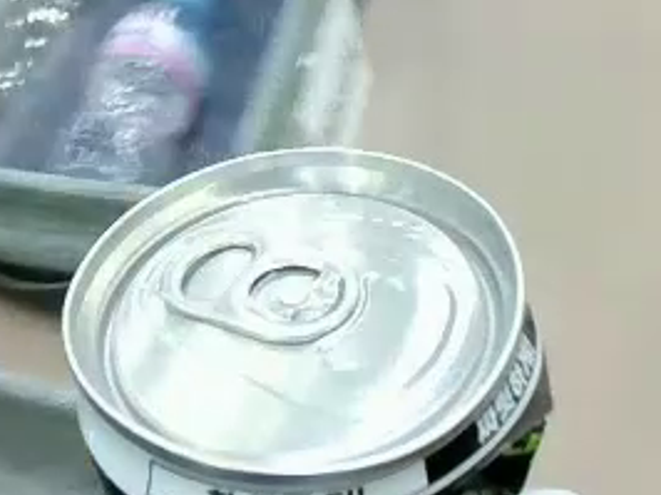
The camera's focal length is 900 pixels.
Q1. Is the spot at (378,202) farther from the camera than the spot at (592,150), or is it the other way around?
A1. The spot at (592,150).

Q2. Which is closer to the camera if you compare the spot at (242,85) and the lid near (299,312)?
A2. The lid near (299,312).

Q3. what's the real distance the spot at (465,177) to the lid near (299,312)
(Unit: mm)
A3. 385 mm.

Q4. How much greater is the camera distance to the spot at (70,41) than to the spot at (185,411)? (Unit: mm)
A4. 350 mm.

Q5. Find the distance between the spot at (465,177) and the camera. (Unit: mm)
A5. 475 mm.

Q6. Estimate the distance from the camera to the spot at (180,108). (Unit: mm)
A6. 433 mm.

